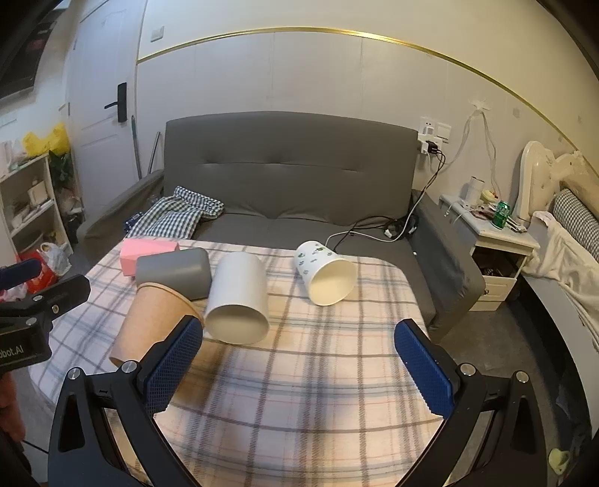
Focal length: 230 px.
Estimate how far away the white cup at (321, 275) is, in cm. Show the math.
Actual size ≈ 9.3 cm
Edges: (294, 259), (350, 292)
Apparent size = √((350 - 294)² + (292 - 259)²) = 65 px
Distance = focal length × actual size / apparent size = 230 × 9.3 / 65 = 32.9 cm
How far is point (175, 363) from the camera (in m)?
0.075
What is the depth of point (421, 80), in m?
0.703
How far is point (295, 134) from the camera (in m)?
0.830
